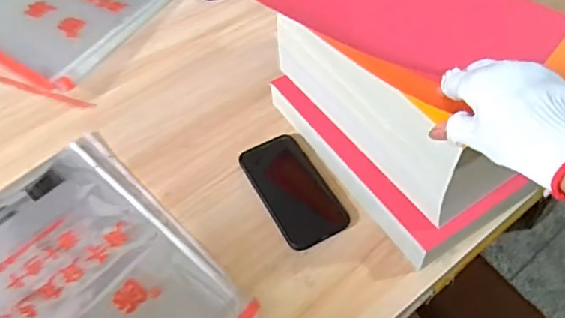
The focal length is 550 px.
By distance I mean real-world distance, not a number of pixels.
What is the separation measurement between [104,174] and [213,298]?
220 millimetres

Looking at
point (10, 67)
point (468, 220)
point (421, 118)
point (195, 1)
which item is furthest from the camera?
point (195, 1)

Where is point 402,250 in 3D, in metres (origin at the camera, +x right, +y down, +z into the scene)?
(0.131, 0.099, 0.602)

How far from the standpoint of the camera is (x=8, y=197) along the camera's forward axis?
664mm

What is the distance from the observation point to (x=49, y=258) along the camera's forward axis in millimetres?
618

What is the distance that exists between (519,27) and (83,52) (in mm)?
599

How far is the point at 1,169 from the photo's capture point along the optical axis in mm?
692

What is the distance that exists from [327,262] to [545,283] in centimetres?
107.9

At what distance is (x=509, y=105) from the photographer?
410 mm

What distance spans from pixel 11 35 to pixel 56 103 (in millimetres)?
168

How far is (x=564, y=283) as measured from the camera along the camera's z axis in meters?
1.407

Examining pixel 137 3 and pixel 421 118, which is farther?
pixel 137 3

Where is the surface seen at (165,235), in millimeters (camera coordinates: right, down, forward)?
(-132, 85, 626)

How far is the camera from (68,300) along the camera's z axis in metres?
0.587

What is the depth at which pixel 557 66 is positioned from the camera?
0.575 metres

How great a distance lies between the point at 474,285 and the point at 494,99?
66.9cm

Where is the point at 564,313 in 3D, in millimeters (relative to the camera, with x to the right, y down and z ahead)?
(716, 391, 1405)

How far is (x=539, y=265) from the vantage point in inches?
57.26

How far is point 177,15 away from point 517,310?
74.6cm

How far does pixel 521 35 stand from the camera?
594 mm

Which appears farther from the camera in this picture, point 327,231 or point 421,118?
point 327,231

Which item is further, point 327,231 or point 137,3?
point 137,3

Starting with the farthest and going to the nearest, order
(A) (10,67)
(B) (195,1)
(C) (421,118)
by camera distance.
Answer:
(B) (195,1) > (A) (10,67) > (C) (421,118)
